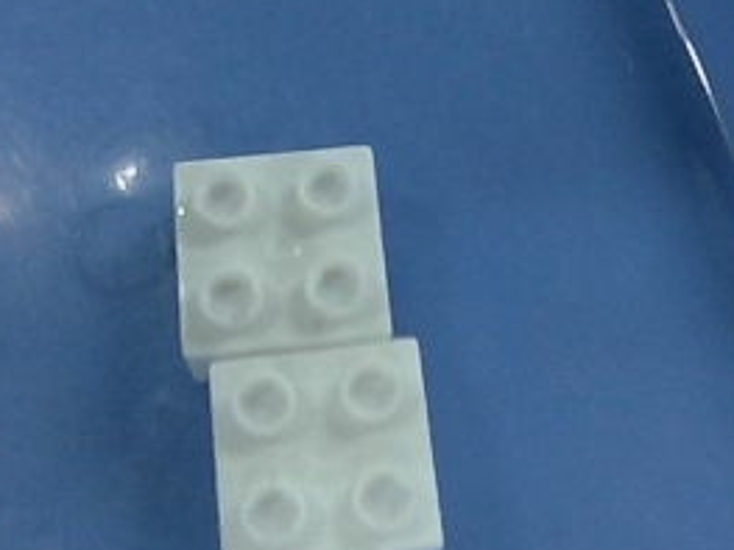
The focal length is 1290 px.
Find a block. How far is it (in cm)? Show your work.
Position in the image: (322, 431)
Edge pixels: (216, 473), (429, 446)
Apparent span = sqrt((429 - 216)^2 + (473 - 446)^2) = 215 px
Physical span ≈ 3.1 cm
Distance from the camera = focal length * physical span / apparent span = 1290 * 3.1 / 215 = 18.6 cm
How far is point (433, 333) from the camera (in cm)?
21.7
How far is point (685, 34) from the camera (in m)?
0.241
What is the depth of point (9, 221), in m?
0.218
